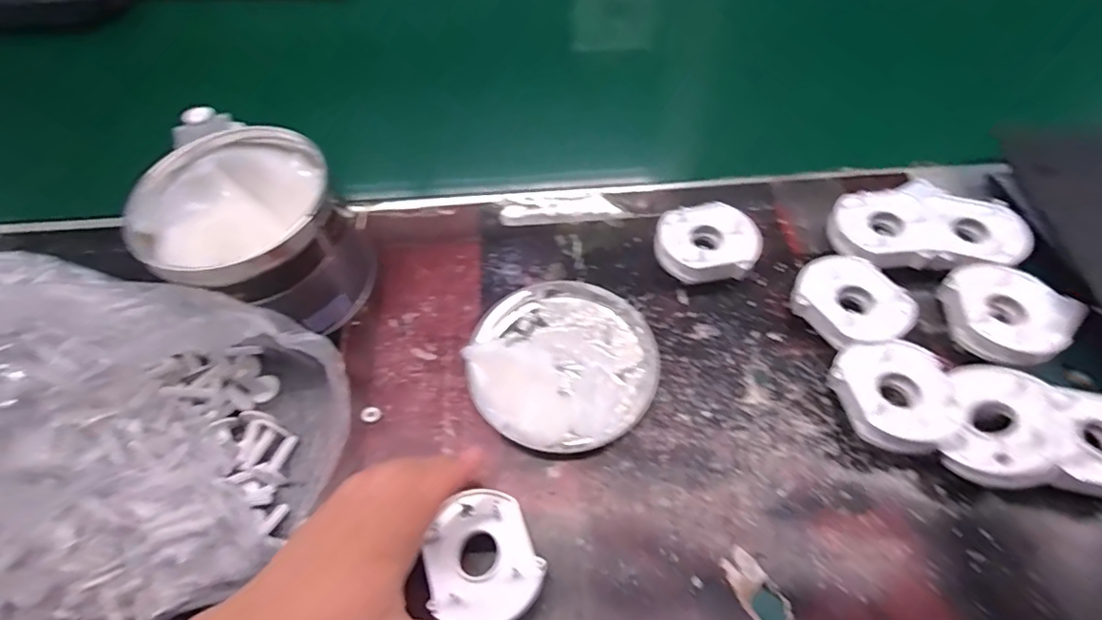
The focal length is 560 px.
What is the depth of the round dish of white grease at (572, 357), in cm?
39.0
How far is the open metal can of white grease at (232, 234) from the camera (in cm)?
40.9
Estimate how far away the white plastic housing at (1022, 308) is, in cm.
37.5
